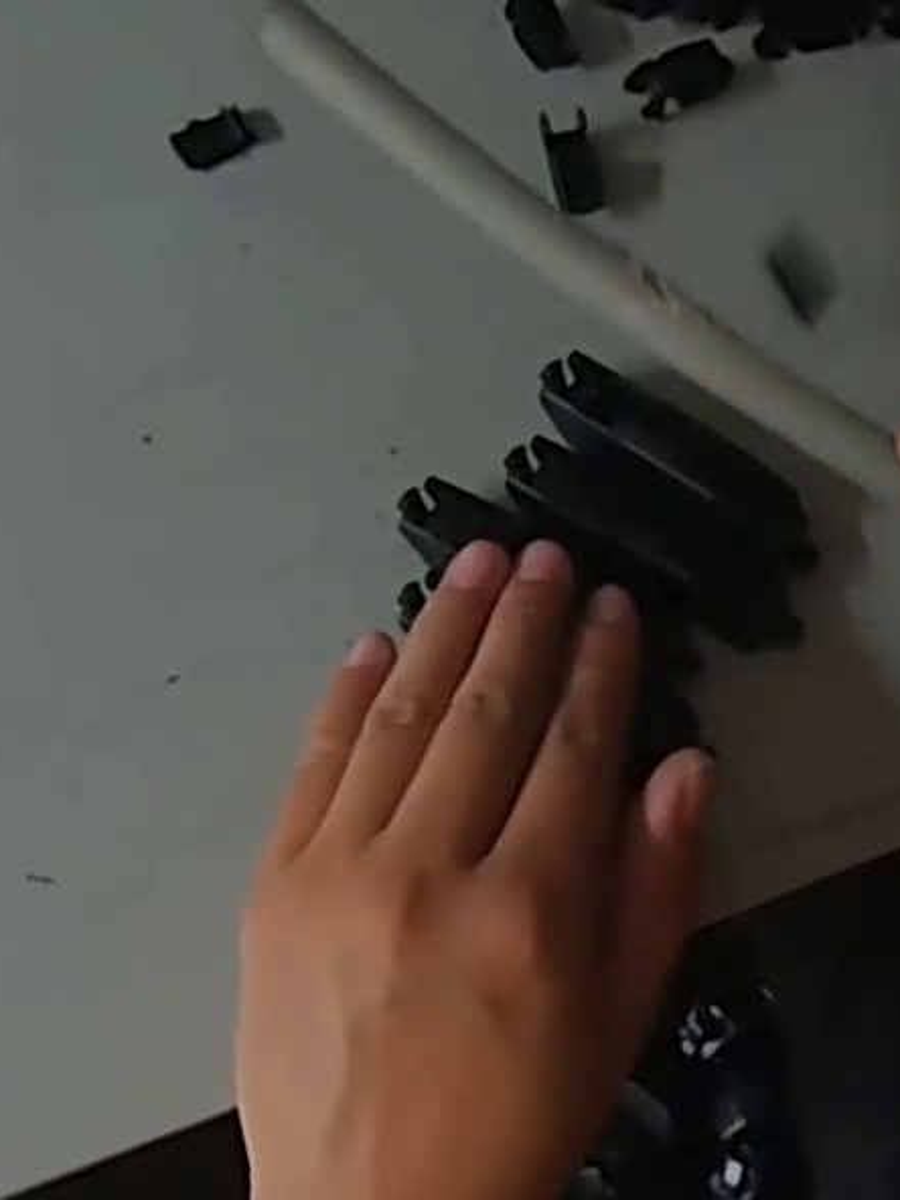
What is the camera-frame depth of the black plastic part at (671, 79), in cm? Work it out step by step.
Opposite edges: (640, 110), (734, 67)
Real size across the view ~ 2.8 cm
Size in pixels = sqrt((734 - 640)**2 + (110 - 67)**2) = 103 px
Focal length ~ 1370 px
Depth = focal length * real size / size in pixels = 1370 * 2.8 / 103 = 37.2 cm
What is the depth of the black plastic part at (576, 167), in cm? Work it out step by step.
Opposite edges: (578, 106), (601, 209)
Real size across the view ~ 2.7 cm
Size in pixels = sqrt((601 - 578)**2 + (209 - 106)**2) = 106 px
Depth = focal length * real size / size in pixels = 1370 * 2.7 / 106 = 34.9 cm
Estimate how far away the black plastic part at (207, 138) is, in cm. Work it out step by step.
Opposite edges: (177, 155), (246, 121)
Real size across the view ~ 2.0 cm
Size in pixels = sqrt((246 - 177)**2 + (155 - 121)**2) = 77 px
Depth = focal length * real size / size in pixels = 1370 * 2.0 / 77 = 35.6 cm
